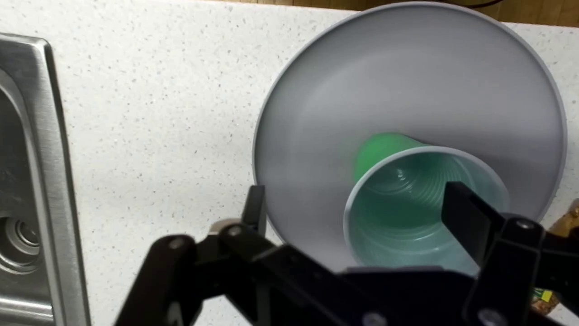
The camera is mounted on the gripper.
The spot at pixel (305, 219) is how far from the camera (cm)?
32.5 centimeters
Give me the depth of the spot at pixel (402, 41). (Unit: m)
0.270 meters
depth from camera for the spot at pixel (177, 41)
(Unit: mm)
293 millimeters
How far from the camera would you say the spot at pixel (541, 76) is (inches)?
10.4 inches
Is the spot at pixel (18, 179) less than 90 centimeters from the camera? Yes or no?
Yes
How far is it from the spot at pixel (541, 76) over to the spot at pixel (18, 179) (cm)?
51.5 centimeters
